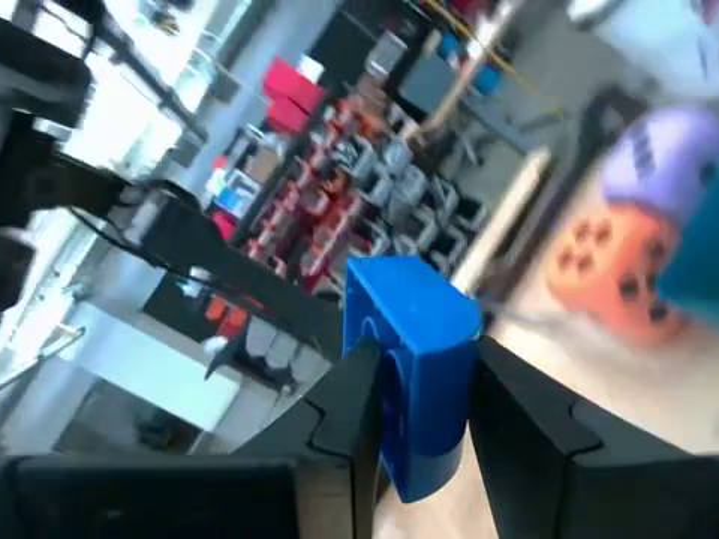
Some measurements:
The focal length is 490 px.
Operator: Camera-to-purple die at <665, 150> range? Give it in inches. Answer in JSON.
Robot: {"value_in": 13.6}
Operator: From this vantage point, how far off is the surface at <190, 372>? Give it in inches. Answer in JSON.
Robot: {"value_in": 199.0}
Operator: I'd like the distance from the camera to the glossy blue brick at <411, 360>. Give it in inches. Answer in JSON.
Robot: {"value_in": 3.3}
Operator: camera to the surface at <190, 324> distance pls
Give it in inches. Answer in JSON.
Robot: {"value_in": 189.8}
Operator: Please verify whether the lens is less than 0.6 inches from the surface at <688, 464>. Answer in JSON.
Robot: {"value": false}
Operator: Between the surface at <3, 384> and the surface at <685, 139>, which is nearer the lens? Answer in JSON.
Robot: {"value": "surface at <685, 139>"}
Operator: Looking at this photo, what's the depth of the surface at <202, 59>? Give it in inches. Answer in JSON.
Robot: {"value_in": 171.7}
